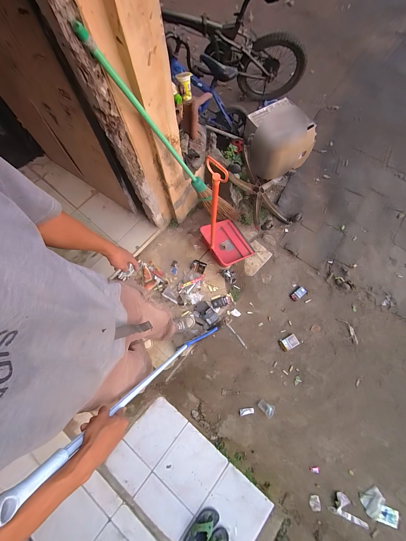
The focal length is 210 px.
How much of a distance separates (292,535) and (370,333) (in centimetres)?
113.8

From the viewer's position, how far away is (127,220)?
4.732ft

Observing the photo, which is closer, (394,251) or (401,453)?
(401,453)

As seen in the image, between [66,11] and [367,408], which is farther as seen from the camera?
[367,408]

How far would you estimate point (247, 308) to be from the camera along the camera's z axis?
1.348 metres

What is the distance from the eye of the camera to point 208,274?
4.541 feet

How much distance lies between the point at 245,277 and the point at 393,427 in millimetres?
1156

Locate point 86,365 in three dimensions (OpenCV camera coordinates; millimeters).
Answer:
(-192, 157, 346)

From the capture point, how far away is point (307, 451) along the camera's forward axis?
3.669 feet

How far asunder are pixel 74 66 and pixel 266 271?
1.259m

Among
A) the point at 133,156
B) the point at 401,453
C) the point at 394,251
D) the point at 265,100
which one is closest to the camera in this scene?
the point at 133,156

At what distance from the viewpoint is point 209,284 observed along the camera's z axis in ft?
4.485

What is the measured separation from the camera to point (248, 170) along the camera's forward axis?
1.482 metres

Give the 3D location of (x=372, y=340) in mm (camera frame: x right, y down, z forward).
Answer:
(1038, 432, 1263)

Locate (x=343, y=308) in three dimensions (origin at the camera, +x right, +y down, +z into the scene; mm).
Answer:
(896, 246, 1324)

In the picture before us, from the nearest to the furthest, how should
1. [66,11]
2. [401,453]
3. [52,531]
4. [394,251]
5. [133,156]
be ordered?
[66,11] < [133,156] < [52,531] < [401,453] < [394,251]

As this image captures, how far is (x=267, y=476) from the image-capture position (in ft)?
3.587

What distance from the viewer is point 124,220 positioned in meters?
1.449

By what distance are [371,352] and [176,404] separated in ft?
3.948

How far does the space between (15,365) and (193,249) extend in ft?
4.113

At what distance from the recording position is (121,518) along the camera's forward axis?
1006 millimetres

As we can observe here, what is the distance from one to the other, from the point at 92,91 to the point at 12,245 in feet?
2.239

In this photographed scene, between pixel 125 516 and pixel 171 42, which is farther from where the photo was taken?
pixel 171 42
